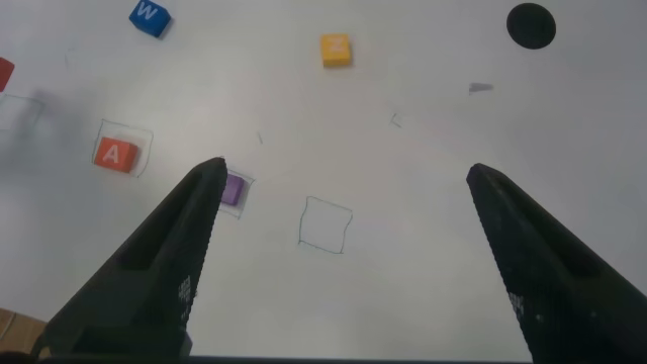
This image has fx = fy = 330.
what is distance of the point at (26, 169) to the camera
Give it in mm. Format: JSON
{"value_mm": 335}
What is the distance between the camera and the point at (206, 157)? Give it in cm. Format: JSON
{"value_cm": 34.5}
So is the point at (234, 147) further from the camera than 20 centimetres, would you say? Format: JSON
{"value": true}
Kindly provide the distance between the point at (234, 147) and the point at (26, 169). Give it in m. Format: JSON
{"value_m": 0.213}
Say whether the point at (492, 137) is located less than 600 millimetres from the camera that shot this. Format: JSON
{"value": true}
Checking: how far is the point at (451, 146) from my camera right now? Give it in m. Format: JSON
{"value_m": 0.358}
